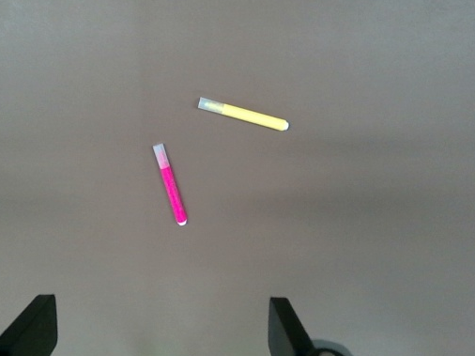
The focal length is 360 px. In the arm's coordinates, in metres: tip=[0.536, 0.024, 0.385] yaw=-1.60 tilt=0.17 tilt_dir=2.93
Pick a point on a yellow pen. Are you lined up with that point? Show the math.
Yellow pen: at (214, 106)
Going straight down, the gripper lands at: (188, 140)
Error right in the image: about 0.039 m
Error up in the image: about 0.050 m
Image right, in the arm's axes = (cos(yaw), sin(yaw)) = (cos(-1.60), sin(-1.60)) = (-0.029, -1.000)
Image up, in the arm's axes = (-sin(yaw), cos(yaw)) = (1.000, -0.029)
Move = error right * image right + error up * image up = 0.039 * (-0.029, -1.000) + 0.050 * (1.000, -0.029) = (0.049, -0.040) m
New position = tip + move = (0.536, 0.024) + (0.049, -0.040) = (0.585, -0.016) m
Length of the move = sqrt(0.049^2 + (-0.040)^2) = 0.063 m
Lined up (within 0.02 m)? 0.063 >= 0.02, so no
